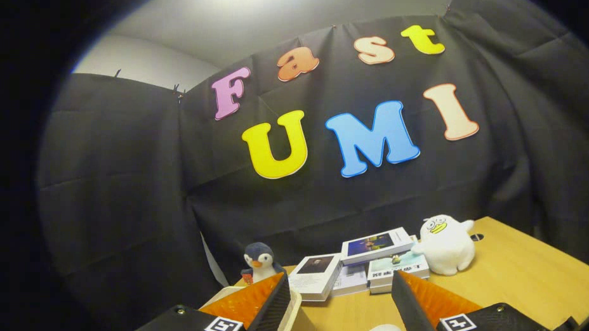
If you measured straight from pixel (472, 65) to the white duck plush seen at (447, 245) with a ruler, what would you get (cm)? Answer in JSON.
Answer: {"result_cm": 94.4}
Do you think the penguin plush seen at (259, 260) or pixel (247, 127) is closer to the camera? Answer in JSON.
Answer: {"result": "penguin plush seen at (259, 260)"}
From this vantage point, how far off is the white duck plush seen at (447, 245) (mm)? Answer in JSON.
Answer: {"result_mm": 390}
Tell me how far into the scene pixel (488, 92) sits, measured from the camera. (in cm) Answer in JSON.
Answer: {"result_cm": 57.5}
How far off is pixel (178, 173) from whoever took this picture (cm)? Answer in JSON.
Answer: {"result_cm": 111.2}
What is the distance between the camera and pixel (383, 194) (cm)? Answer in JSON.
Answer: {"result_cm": 83.1}
